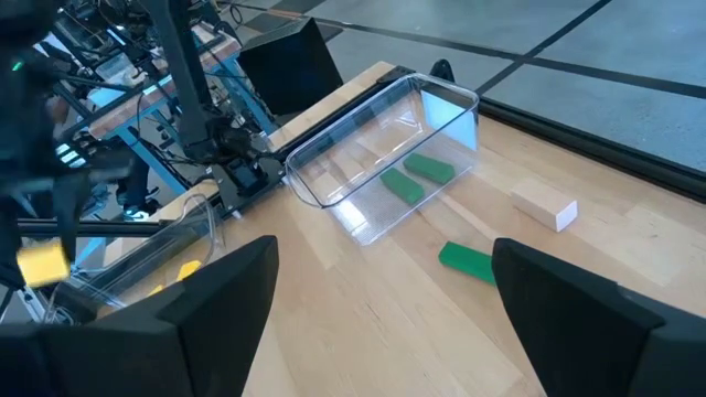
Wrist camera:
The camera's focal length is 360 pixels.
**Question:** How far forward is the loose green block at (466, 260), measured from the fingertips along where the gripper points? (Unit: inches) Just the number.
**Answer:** 9

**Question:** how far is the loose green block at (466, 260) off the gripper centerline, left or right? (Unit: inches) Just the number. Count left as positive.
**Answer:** -5

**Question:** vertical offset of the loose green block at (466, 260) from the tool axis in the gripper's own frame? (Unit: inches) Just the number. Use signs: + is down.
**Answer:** 6

